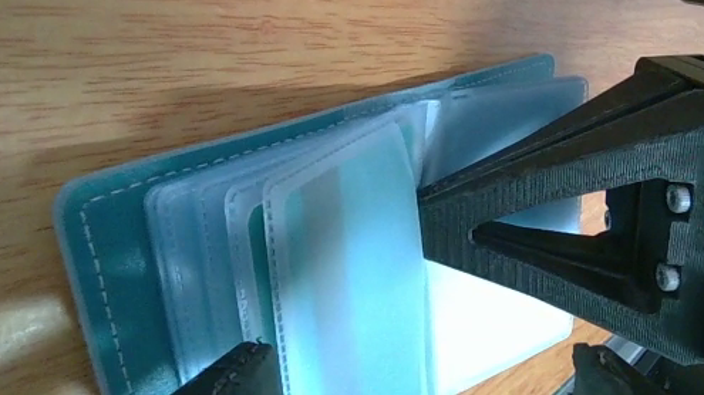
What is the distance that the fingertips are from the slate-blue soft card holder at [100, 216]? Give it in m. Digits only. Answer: 0.058
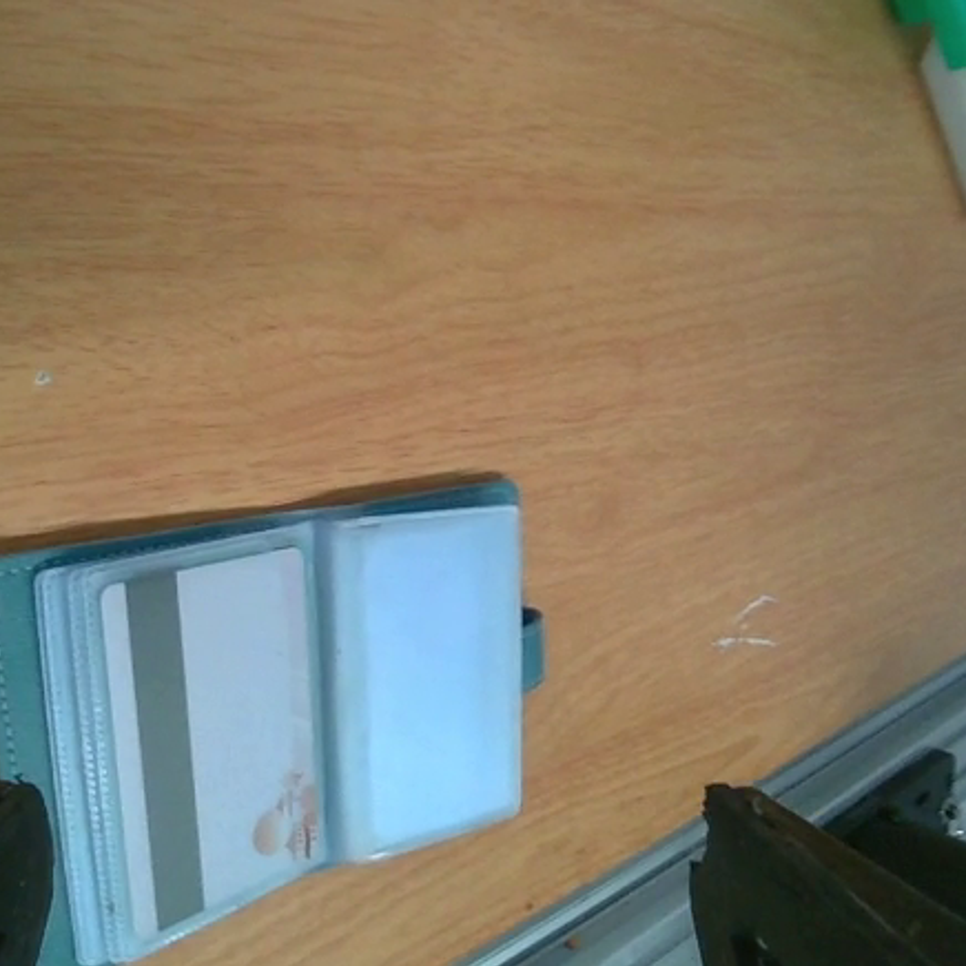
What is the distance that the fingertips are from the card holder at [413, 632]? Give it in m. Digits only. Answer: 0.140
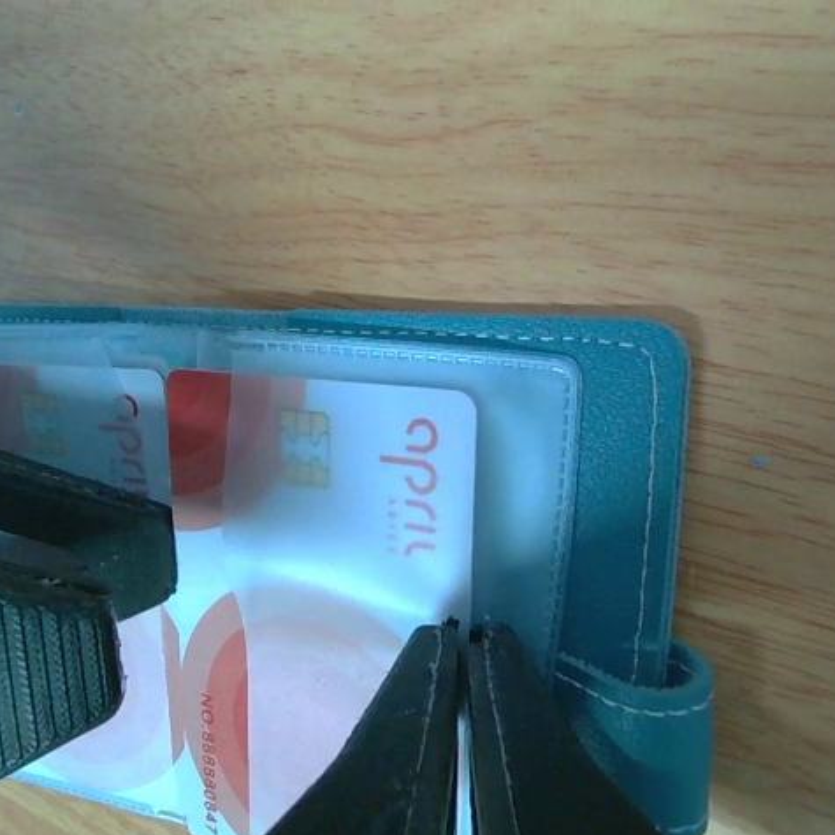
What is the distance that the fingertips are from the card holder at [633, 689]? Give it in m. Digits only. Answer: 0.023
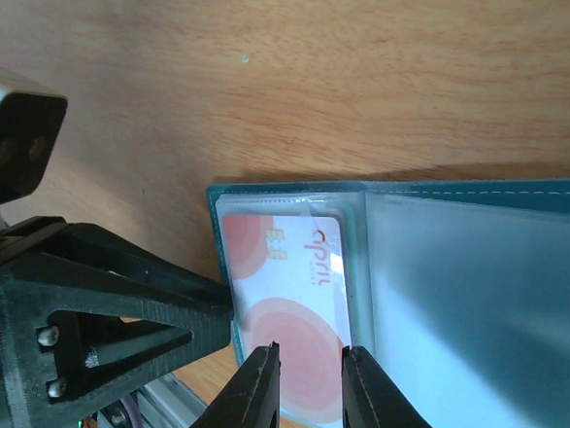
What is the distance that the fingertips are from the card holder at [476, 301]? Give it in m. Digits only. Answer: 0.046
